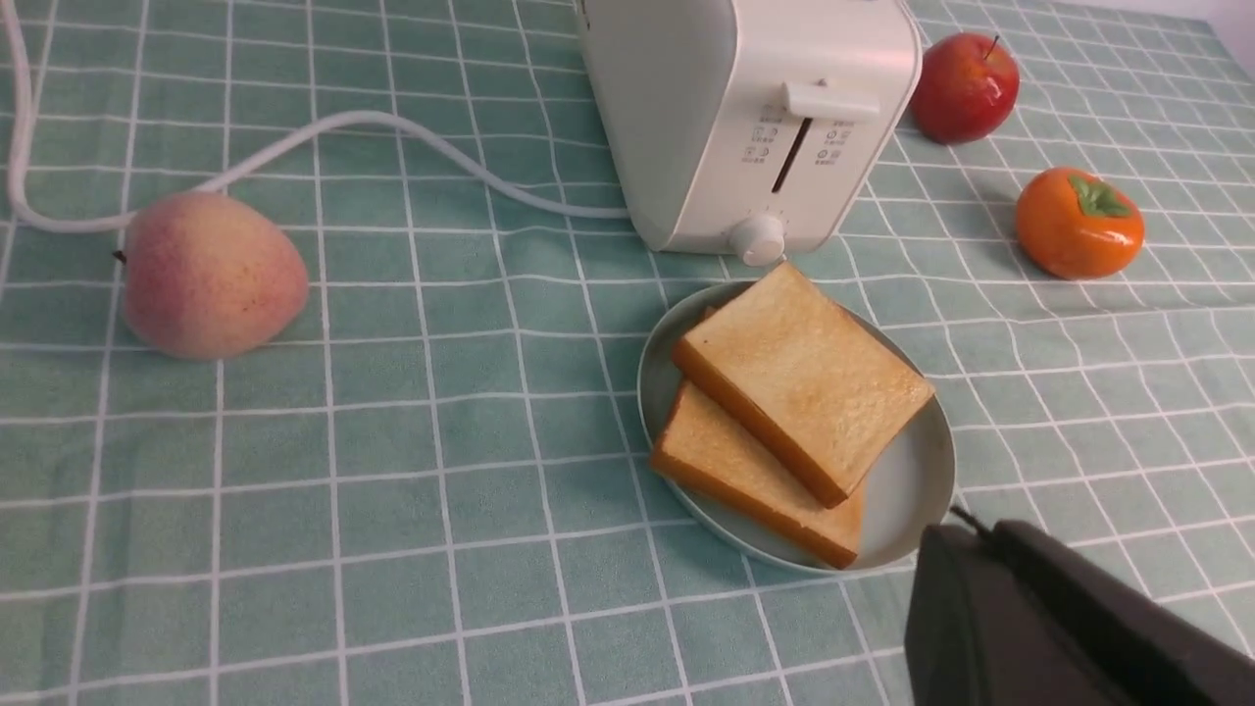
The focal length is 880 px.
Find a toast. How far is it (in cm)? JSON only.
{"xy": [781, 359], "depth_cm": 45.9}
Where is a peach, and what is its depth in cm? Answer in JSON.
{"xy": [216, 295], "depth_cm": 37.9}
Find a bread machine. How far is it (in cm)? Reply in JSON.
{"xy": [751, 89], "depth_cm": 43.6}
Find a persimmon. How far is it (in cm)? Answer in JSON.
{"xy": [1079, 219], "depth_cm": 59.1}
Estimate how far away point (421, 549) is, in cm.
39.8
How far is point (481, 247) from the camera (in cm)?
51.0
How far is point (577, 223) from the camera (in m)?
0.542
